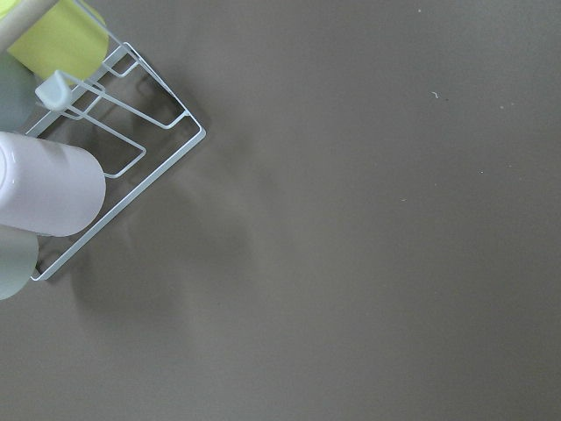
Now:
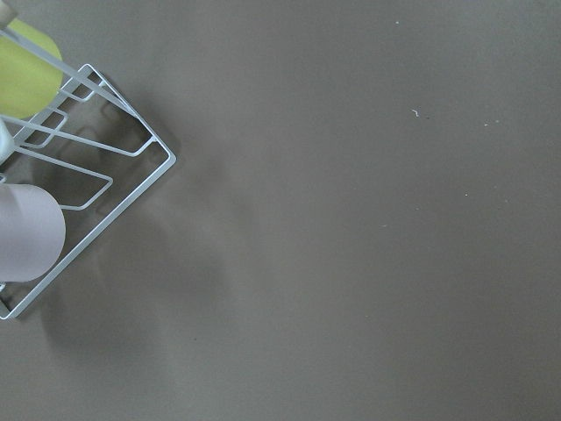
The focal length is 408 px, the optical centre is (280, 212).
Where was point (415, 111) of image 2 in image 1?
[434, 93]
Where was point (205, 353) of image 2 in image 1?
[228, 318]
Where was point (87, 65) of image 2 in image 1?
[125, 43]
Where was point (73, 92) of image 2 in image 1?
[112, 67]
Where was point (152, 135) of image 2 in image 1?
[184, 109]
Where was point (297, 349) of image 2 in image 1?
[317, 315]
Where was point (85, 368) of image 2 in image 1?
[112, 330]
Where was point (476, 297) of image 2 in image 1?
[490, 269]
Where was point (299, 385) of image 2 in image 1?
[318, 349]
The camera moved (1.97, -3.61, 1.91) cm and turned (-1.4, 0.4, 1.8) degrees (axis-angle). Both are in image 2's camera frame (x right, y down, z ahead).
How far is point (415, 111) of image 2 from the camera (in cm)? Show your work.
Match in image 1: (434, 93)
Lens distortion: small
Without the rotation = (434, 93) rotated by (1.4, -0.4, -1.8) degrees = (428, 78)
Disparity in y = 78 - 111 = -33 px
Pixels from centre = 78 - 212 = -134 px
Depth = (focal length * move down - pixels from centre * move ahead) / disparity = (408 * (-3.61) - (-134) * 1.91) / (-33) = (-1472.88 - (-255.94)) / (-33) = -1216.94 / (-33) = 36.9 cm
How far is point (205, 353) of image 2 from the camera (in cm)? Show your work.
Match in image 1: (228, 318)
Lens distortion: small
Without the rotation = (228, 318) rotated by (1.4, -0.4, -1.8) degrees = (229, 309)
Disparity in y = 309 - 353 = -44 px
Pixels from centre = 309 - 212 = 97 px
Depth = (focal length * move down - pixels from centre * move ahead) / disparity = (408 * (-3.61) - 97 * 1.91) / (-44) = (-1472.88 - 185.27) / (-44) = -1658.15 / (-44) = 37.7 cm
